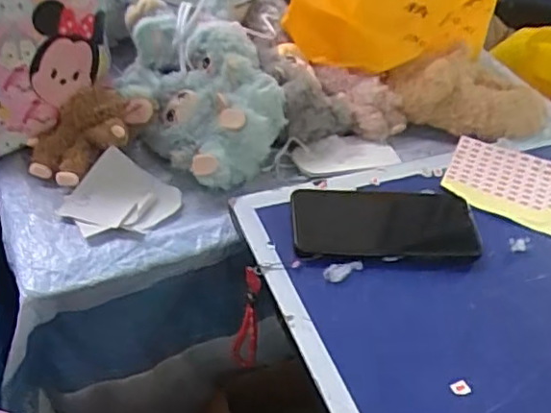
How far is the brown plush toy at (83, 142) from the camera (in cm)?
64.5
